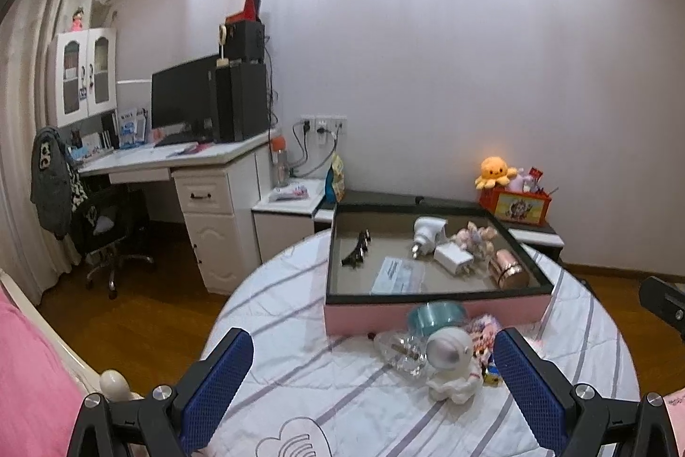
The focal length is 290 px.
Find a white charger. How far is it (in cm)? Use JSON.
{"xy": [454, 259], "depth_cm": 41.4}
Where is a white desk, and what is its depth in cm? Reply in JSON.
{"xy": [188, 162], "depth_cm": 99.2}
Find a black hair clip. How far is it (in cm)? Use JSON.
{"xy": [359, 246], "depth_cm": 45.3}
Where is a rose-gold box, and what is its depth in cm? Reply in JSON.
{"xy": [508, 268], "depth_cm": 37.1}
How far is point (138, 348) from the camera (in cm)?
97.7
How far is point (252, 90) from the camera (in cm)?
113.8
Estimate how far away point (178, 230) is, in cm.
184.2
